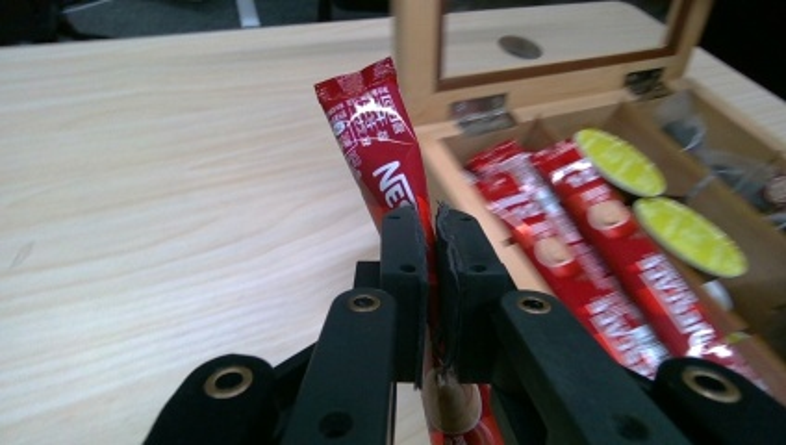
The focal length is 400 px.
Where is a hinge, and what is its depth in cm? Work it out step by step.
Position in the image: (481, 115)
Endpoints: (479, 99), (486, 133)
Size in the image = √((486 - 479)² + (133 - 99)²) = 35 px
Actual size ≈ 1.9 cm
Depth = focal length × actual size / size in the image = 400 × 1.9 / 35 = 21.7 cm
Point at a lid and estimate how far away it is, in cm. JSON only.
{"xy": [542, 52], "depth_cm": 44.1}
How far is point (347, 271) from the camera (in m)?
0.237
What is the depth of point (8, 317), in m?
0.196
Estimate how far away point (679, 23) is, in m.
0.258
